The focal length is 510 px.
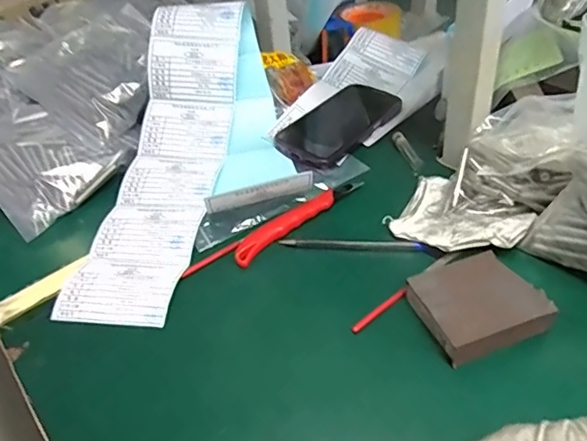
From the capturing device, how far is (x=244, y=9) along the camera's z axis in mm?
602

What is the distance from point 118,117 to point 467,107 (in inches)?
15.26

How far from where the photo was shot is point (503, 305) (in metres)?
0.359

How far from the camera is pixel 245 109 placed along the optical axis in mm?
586

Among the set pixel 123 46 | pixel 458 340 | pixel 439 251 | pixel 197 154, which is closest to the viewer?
pixel 458 340

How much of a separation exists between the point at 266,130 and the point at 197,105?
0.274ft

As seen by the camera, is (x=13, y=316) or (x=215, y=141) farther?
(x=215, y=141)

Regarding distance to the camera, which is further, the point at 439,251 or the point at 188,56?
the point at 188,56

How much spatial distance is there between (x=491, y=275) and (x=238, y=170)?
0.956 feet

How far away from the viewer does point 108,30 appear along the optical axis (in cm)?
65.0

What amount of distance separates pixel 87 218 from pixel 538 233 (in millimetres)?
462

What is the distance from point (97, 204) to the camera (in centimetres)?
57.5

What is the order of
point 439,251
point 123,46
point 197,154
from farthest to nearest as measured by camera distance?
point 123,46 > point 197,154 > point 439,251

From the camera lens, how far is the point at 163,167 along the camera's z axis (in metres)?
0.553

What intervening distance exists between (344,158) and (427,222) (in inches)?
5.32

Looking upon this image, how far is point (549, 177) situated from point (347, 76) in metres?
0.312

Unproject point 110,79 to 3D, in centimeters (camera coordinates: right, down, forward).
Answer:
(-21.8, -16.8, 60.6)

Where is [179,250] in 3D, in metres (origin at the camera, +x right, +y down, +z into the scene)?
(-0.105, 0.028, 0.468)

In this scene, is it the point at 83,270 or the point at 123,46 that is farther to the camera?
the point at 123,46

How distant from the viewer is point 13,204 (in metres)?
0.533

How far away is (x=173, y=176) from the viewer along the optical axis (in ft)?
1.777

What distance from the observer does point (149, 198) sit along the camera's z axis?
1.730 ft

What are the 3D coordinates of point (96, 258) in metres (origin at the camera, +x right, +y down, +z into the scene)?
(-0.185, 0.036, 0.478)
